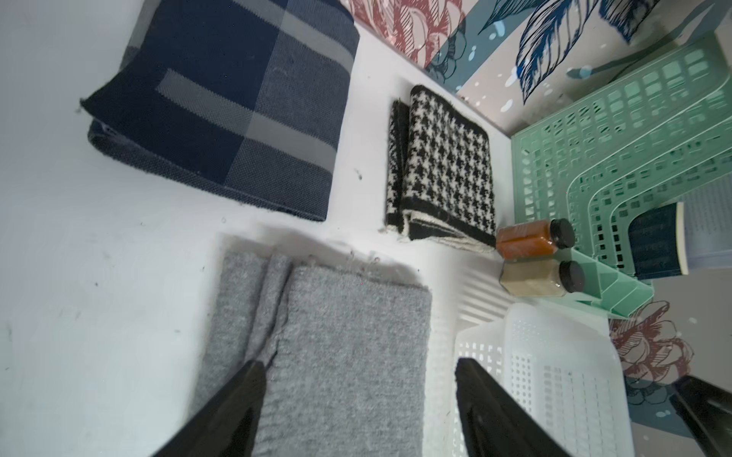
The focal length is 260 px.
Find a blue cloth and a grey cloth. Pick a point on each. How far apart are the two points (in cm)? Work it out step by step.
Blue cloth: pixel (219, 108), depth ≈ 26.1 cm
Grey cloth: pixel (334, 327), depth ≈ 24.6 cm
Offset across the image ≈ 23.5 cm
Depth offset = 26.1 − 24.6 = 1.5 cm
Total distance = √(offset across the image² + depth offset²) = √(23.5² + 1.5²) = 23.5 cm
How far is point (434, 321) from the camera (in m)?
0.36
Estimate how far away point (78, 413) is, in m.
0.19
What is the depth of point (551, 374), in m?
0.41
